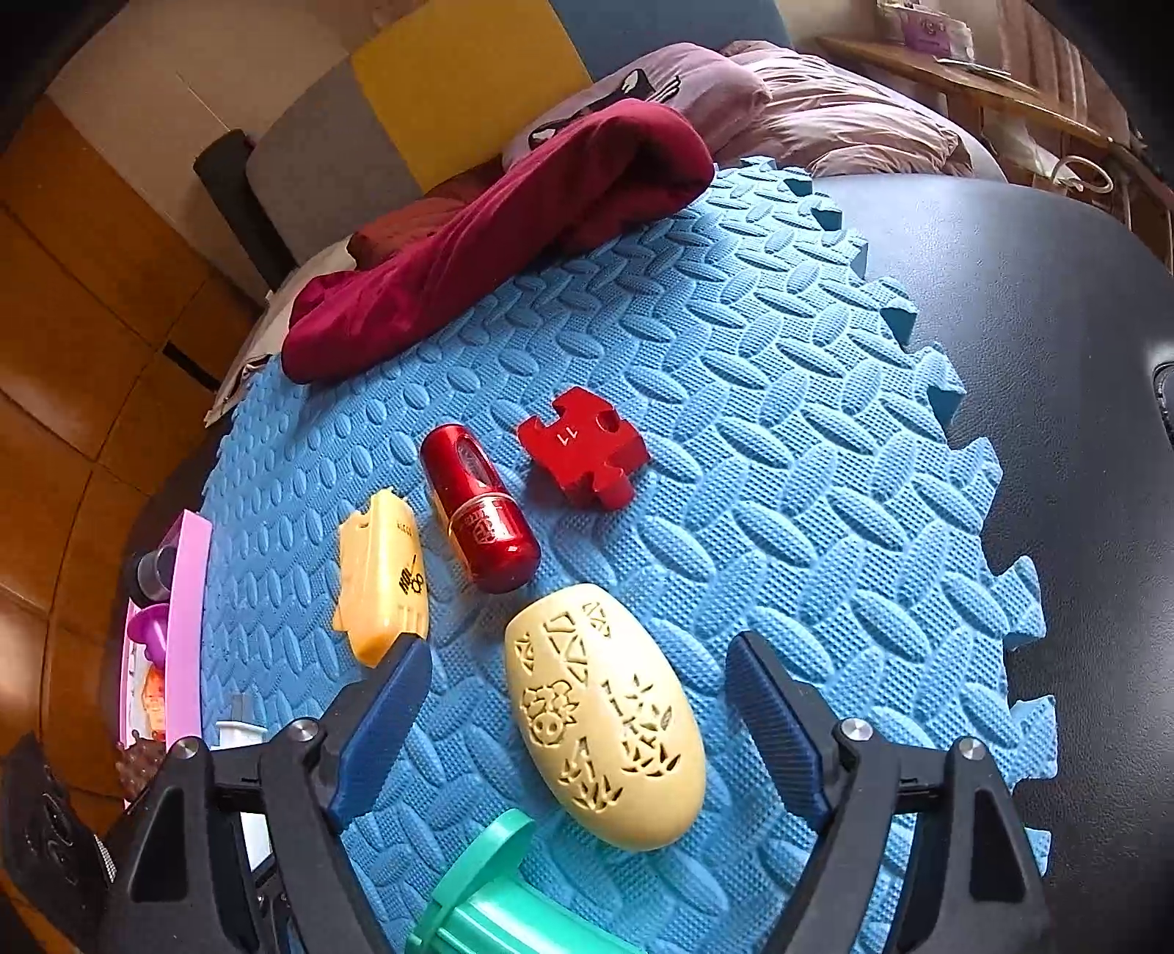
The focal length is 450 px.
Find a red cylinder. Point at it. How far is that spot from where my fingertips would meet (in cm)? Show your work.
Where the fingertips would meet: pixel (581, 635), depth ≈ 12.9 cm
Red cylinder: pixel (480, 505), depth ≈ 14.5 cm
Forward = object depth - fingertip depth = 14.5 - 12.9 = 1.6 cm
Right of the fingertips ≈ -3.3 cm
Down from the fingertips ≈ -3.8 cm
Distance = sqrt(forward^2 + right^2 + down^2) = sqrt(1.6^2 + (-3.3)^2 + (-3.8)^2) = 5.3 cm
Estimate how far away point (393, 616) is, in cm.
14.2
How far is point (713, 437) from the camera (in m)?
0.153
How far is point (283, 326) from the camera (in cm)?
50.9
